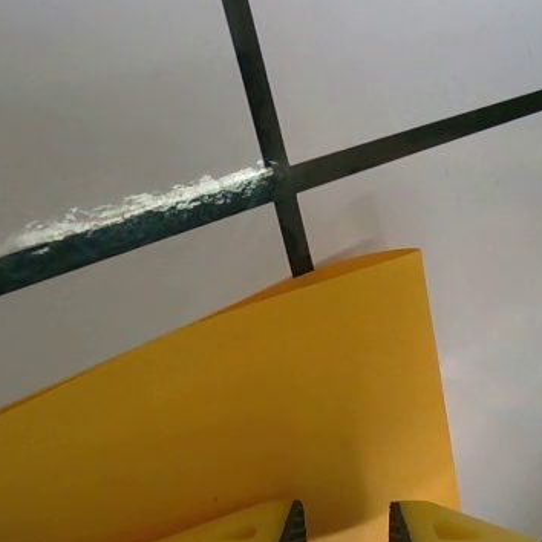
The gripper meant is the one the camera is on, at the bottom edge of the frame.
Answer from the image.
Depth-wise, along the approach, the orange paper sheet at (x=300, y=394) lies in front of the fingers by 0.6 cm.
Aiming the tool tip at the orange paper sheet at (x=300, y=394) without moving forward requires 0.7 cm left and 2.1 cm up.
